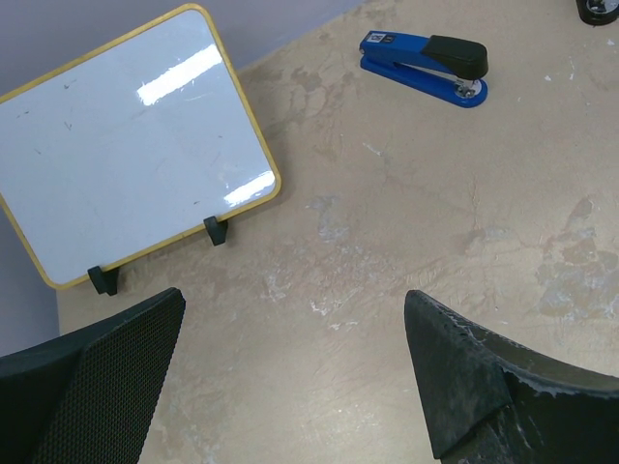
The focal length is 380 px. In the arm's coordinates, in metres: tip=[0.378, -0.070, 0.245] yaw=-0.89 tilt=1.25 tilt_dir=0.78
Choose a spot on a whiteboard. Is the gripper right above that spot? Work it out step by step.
Whiteboard: pixel (133, 144)
Going straight down, the gripper lands at: (371, 354)
Gap right in the image ≈ -0.225 m
Gap up in the image ≈ 0.212 m
Image right, in the arm's axes = (cos(yaw), sin(yaw)) = (cos(-0.89), sin(-0.89)) = (0.629, -0.777)
Image up, in the arm's axes = (-sin(yaw), cos(yaw)) = (0.777, 0.629)
Move = gap right × image right + gap up × image up = -0.225 × (0.629, -0.777) + 0.212 × (0.777, 0.629) = (0.023, 0.308) m
Target = tip + move = (0.378, -0.070) + (0.023, 0.308) = (0.401, 0.238) m
Length of the move = √(0.023² + 0.308²) = 0.309 m
Lined up (within 0.02 m)? 0.309 ≥ 0.02, so no
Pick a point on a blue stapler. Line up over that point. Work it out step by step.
Blue stapler: pixel (413, 60)
Going straight down, the gripper lands at: (371, 354)
Gap right in the image ≈ 0.072 m
Gap up in the image ≈ 0.294 m
Image right, in the arm's axes = (cos(yaw), sin(yaw)) = (cos(-0.89), sin(-0.89)) = (0.629, -0.777)
Image up, in the arm's axes = (-sin(yaw), cos(yaw)) = (0.777, 0.629)
Move = gap right × image right + gap up × image up = 0.072 × (0.629, -0.777) + 0.294 × (0.777, 0.629) = (0.274, 0.129) m
Target = tip + move = (0.378, -0.070) + (0.274, 0.129) = (0.652, 0.059) m
Length of the move = √(0.274² + 0.129²) = 0.303 m
Lined up already (within 0.02 m)? 0.303 ≥ 0.02, so no
